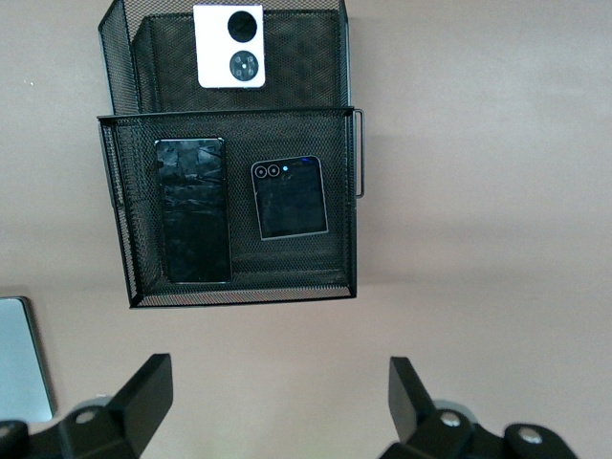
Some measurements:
Check whether the width of the small black folded phone at (288, 197) is under 4 centimetres.
Answer:
no
How far should the jaws open to grab the long black slab phone at (195, 210)?
Answer:
6.8 centimetres
Figure out the length of the long black slab phone at (195, 210).
Answer:
15.4 centimetres
Say the depth of the lavender phone at (229, 45).
Answer:
39.9 centimetres
The small black folded phone at (288, 197) and the closed grey laptop: which one is nearer to the camera?
Answer:
the small black folded phone
